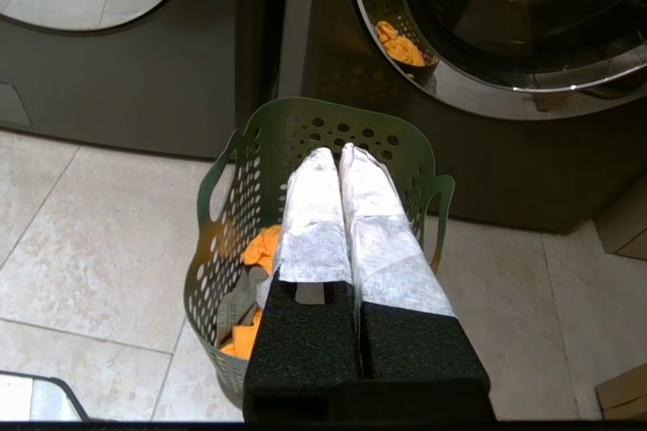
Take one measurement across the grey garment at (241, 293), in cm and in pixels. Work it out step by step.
Physical size ~ 13.3 cm
Edges: (224, 341), (252, 266)
Size in pixels = sqrt((252 - 224)**2 + (341 - 266)**2) = 80 px
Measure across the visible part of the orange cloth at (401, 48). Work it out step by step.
Physical size ~ 9.3 cm
Edges: (376, 29), (422, 65)
Size in pixels = sqrt((422 - 376)**2 + (65 - 29)**2) = 58 px
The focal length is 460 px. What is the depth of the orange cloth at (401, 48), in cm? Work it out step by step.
Depth = focal length * physical size / size in pixels = 460 * 9.3 / 58 = 73.8 cm
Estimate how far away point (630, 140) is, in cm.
78.0
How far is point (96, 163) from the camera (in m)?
1.002
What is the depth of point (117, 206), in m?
0.936
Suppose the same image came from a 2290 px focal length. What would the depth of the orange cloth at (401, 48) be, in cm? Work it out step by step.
Depth = focal length * physical size / size in pixels = 2290 * 9.3 / 58 = 367.2 cm
